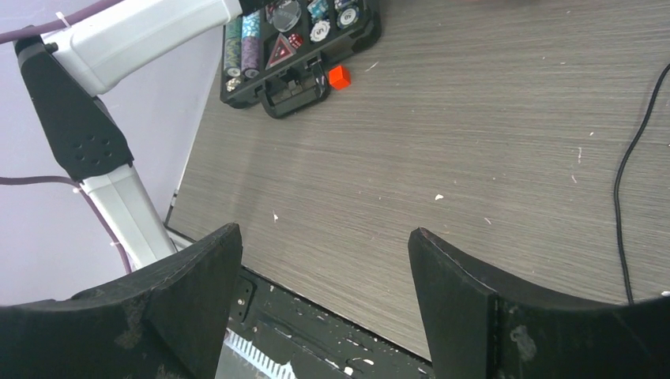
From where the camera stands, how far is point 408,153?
0.47 m

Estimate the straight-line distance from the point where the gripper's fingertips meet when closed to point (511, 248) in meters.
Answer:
0.31

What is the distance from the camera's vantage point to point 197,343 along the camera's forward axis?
0.335 ft

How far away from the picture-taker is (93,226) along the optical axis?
0.73m

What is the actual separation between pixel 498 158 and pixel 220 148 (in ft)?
1.77

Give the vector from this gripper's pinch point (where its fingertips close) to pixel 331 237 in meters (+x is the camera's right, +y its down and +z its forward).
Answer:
(0.004, 0.047, 0.365)

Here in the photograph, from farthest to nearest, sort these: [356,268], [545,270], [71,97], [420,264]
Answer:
[356,268], [545,270], [71,97], [420,264]

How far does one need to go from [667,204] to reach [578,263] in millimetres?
90

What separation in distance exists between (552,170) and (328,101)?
347mm

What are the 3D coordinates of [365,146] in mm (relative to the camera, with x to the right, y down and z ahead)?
(52, -71, 514)

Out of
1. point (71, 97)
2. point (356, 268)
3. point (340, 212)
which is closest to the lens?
point (71, 97)

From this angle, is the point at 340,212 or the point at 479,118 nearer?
the point at 479,118

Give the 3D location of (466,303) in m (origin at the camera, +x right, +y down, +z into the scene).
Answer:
(0.035, 0.029, 0.088)

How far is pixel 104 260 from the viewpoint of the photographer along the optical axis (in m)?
0.76

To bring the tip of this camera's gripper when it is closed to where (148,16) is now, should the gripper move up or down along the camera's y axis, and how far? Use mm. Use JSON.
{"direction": "up", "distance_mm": 188}

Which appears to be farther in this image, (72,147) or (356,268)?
(356,268)

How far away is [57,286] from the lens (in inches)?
27.47

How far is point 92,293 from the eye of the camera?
0.08 m

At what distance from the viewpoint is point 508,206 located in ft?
1.27

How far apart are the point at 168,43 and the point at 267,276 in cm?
37.2

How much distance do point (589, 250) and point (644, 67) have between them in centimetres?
19.4

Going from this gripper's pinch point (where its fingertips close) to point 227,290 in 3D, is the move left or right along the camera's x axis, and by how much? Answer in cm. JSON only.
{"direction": "left", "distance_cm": 3.7}

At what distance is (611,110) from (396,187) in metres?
0.25

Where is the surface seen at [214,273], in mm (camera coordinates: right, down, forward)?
(-40, 27, 116)

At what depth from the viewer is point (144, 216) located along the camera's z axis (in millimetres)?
432

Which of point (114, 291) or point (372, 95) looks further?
point (372, 95)

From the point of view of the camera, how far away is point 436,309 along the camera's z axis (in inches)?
4.45
